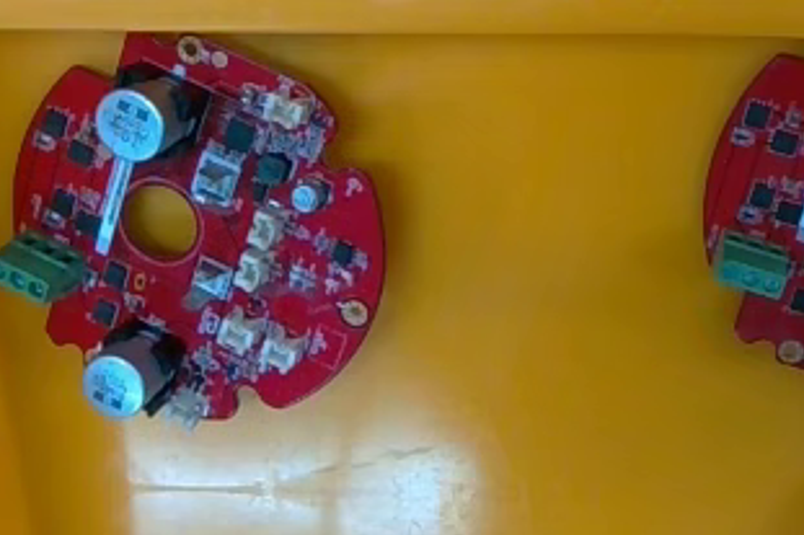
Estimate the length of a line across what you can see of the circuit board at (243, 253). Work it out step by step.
Real span ≈ 9.1 cm
Endpoints: (33, 122), (366, 330)
Span in pixels = sqrt((366 - 33)^2 + (330 - 122)^2) = 393 px
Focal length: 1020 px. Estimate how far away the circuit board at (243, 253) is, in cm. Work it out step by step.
Depth = focal length * real span / span in pixels = 1020 * 9.1 / 393 = 23.6 cm
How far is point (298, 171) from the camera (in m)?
0.226
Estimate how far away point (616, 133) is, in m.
0.237
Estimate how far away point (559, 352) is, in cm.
25.6
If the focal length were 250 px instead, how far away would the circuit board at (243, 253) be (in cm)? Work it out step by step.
Depth = focal length * real span / span in pixels = 250 * 9.1 / 393 = 5.8 cm
